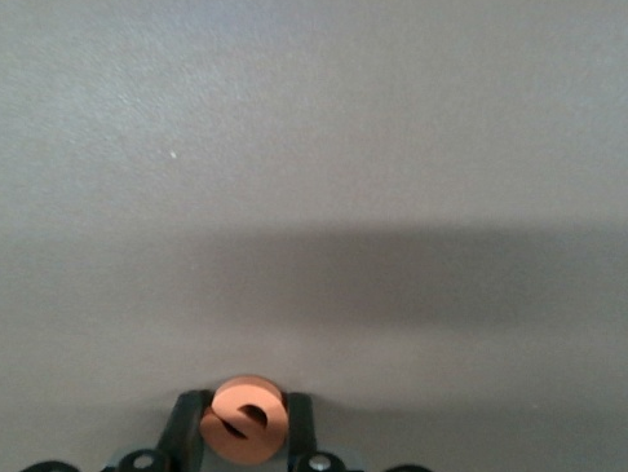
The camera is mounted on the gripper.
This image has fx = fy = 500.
Calculate the distance from the point at column 141, row 151 to the point at column 346, row 89. [mm] Answer: 64 millimeters
Distance, the point at column 542, row 210 to the point at column 159, row 106? [mm] Answer: 117 millimeters
Quick check: how far is the point at column 219, row 115 from the point at column 601, row 417? [mm] Answer: 149 millimeters
Determine whether the point at column 601, row 417 is positioned at a distance of less than 100 millimeters from the camera. Answer: No
What depth would a depth sensor at the camera report for the point at column 159, row 106? [mm] Answer: 147 millimeters
Tell me the distance from the camera to the point at column 346, row 89. [mm] Answer: 147 millimeters
